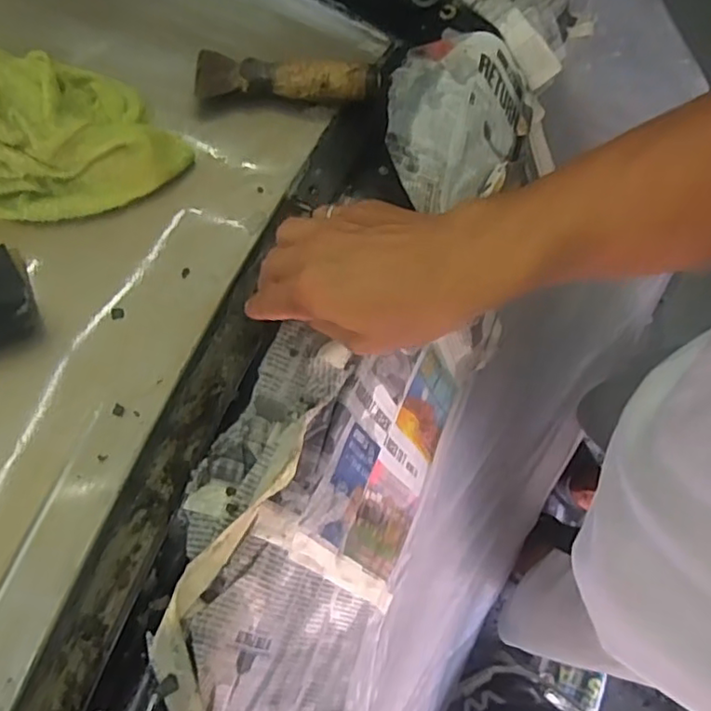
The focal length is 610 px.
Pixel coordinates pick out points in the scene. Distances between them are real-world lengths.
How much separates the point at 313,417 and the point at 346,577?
15.0 cm

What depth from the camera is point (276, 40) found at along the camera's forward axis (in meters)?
0.526

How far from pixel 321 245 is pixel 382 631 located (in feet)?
1.327

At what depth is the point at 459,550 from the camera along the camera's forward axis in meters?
0.753

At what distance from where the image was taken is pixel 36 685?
33.9 centimetres

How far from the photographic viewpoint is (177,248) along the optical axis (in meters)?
0.416

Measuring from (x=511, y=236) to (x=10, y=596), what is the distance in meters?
0.337

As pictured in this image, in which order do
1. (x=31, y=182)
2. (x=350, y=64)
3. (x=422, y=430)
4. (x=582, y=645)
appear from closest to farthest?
(x=31, y=182), (x=350, y=64), (x=422, y=430), (x=582, y=645)

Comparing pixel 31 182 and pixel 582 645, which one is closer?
pixel 31 182

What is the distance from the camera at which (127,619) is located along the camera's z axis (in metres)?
0.342

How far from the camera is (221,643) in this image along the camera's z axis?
360mm

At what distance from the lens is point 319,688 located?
473 millimetres

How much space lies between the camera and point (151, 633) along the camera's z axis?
34.1 cm

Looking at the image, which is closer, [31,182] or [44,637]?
[44,637]

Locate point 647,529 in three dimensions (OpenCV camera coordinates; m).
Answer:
(0.211, 0.127, 0.450)

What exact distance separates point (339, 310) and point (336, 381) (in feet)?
0.279

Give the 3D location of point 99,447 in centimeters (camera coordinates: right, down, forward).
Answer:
(-15.8, 5.7, 36.8)

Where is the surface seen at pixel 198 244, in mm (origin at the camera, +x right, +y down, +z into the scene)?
(-109, -76, 420)

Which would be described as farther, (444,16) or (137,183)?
(444,16)

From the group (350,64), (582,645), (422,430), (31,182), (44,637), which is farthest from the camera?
(582,645)

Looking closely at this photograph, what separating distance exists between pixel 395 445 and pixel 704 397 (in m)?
0.230

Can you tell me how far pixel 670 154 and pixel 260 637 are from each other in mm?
367

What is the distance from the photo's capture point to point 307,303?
333 mm
